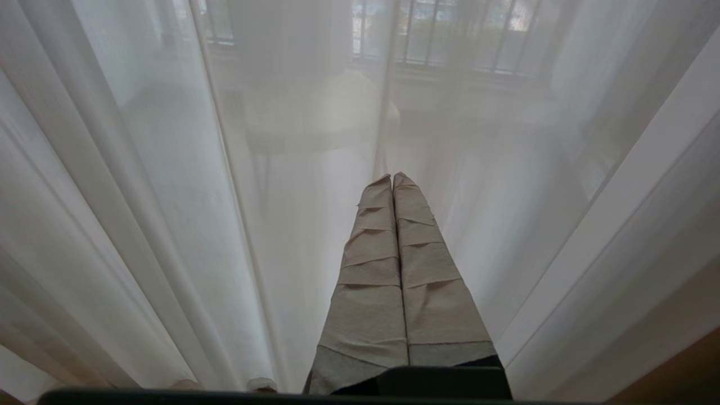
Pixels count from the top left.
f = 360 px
What's the distance to the spot at pixel (679, 316) from the camera position? Answer in cm. No need to be exact. Number only.
48
Is it the case that the spot at pixel (59, 278) lies farther from the camera than the spot at pixel (633, 369)? Write 1 for yes and 0 for no.
1
Tell me the depth offset from the spot at pixel (701, 328) to the spot at pixel (77, 291). Answer in cm. No need to be exact. Number only.
20
